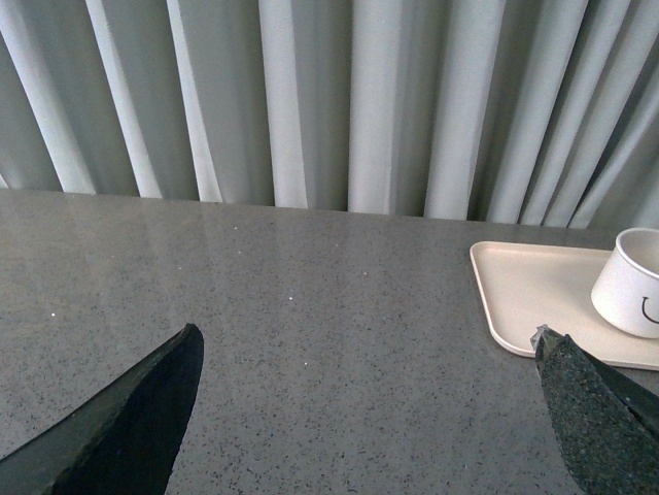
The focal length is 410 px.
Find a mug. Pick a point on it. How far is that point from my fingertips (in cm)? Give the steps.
Where the fingertips would meet: pixel (364, 340), depth ~ 10.2 cm
Mug: pixel (625, 289), depth ~ 41.1 cm
Ahead = object depth - fingertip depth = 41.1 - 10.2 = 30.9 cm
Right of the fingertips ~ 29.1 cm
Down from the fingertips ~ 1.4 cm
Total distance = sqrt(ahead**2 + right**2 + down**2) = sqrt(30.9**2 + 29.1**2 + 1.4**2) = 42.5 cm
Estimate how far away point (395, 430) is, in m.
0.340
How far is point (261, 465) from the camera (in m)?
0.311
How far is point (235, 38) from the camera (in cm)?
59.1
